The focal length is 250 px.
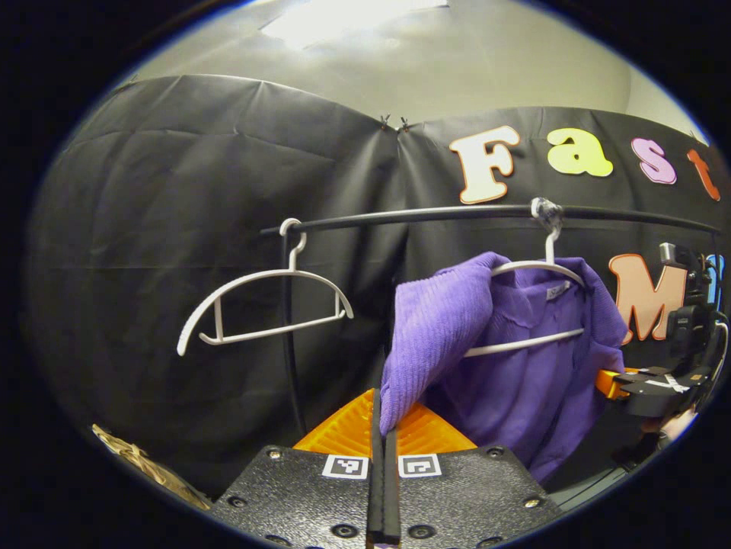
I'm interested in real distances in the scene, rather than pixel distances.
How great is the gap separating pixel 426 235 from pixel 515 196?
0.403 meters

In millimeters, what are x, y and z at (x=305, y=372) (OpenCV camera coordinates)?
(-183, 330, 661)

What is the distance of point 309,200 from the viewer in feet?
2.345

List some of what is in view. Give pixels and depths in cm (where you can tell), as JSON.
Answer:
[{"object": "empty white hanger", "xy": [264, 305]}, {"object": "black metal rail", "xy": [431, 213], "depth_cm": 29.3}, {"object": "white plastic hanger", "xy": [550, 262]}, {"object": "ribbed purple collared shirt", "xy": [522, 358]}]

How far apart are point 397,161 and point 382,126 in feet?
0.853

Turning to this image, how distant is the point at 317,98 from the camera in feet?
2.520

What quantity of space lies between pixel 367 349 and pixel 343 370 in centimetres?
13.6

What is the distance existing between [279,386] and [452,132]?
1334 mm

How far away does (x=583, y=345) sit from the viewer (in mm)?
207

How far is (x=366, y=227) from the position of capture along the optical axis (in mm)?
872

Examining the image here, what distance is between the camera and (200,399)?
1.417ft

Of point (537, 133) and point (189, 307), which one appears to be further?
point (537, 133)

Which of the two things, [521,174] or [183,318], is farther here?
[521,174]

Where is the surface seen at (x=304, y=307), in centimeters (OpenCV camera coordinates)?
(-17.3, 10.5, 66.5)

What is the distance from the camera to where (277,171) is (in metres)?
0.635

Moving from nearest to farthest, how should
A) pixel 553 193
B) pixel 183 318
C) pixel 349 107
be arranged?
pixel 183 318 < pixel 553 193 < pixel 349 107

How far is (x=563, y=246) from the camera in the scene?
0.528 m

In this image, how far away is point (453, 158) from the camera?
0.905 meters
